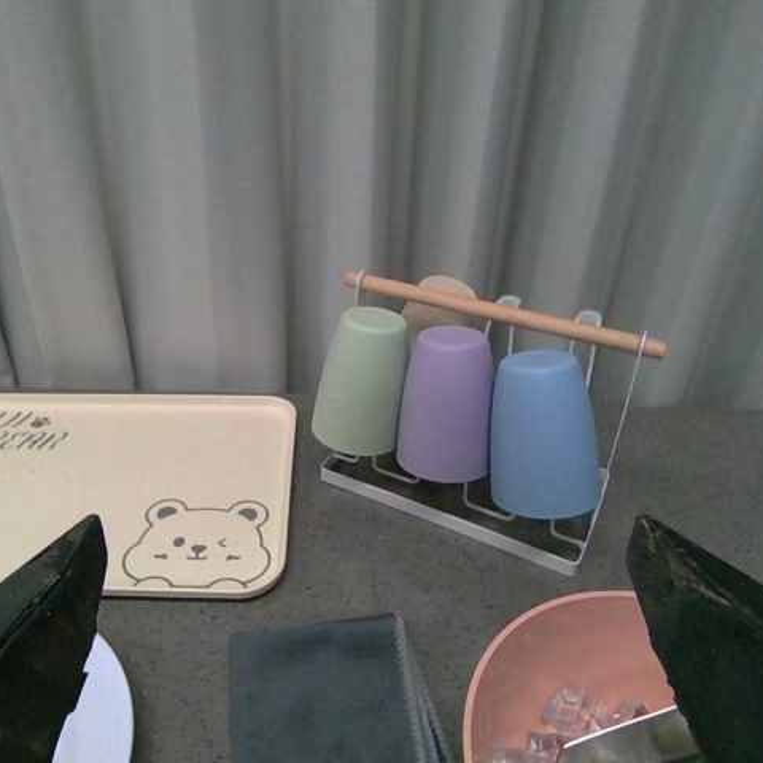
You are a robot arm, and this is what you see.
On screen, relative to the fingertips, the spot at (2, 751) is lower.
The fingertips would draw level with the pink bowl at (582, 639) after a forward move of 15.2 centimetres.
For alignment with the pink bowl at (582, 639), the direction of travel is right.
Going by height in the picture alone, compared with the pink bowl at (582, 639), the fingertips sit higher.
